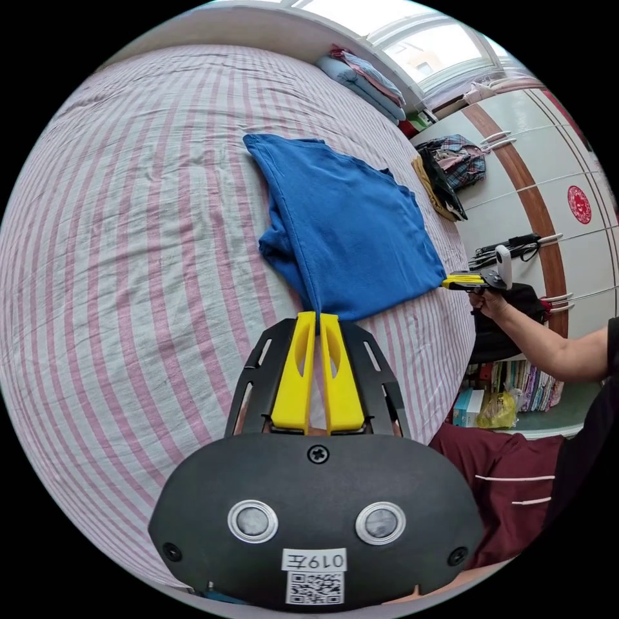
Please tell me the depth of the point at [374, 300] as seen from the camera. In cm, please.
approx. 29 cm
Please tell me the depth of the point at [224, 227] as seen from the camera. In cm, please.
approx. 19 cm
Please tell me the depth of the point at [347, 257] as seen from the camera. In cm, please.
approx. 27 cm
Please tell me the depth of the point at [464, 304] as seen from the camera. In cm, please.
approx. 70 cm
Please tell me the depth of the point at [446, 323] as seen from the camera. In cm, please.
approx. 52 cm
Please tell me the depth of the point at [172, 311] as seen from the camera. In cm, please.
approx. 15 cm
